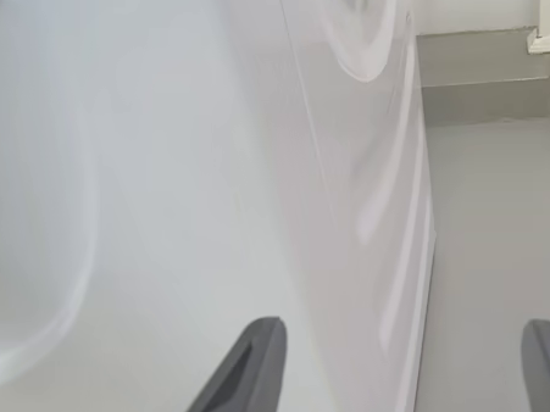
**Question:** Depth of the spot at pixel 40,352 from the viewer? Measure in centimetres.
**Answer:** 36.1

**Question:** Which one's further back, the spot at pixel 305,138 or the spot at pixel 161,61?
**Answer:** spot at pixel 305,138

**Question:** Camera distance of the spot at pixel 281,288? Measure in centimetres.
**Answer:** 27.9

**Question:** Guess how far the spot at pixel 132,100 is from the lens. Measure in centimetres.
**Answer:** 24.5

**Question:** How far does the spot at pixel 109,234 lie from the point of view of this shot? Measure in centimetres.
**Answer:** 28.8

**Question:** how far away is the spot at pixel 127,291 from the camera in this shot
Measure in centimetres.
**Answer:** 30.7

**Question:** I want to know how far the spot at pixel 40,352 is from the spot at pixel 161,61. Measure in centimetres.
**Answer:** 20.8

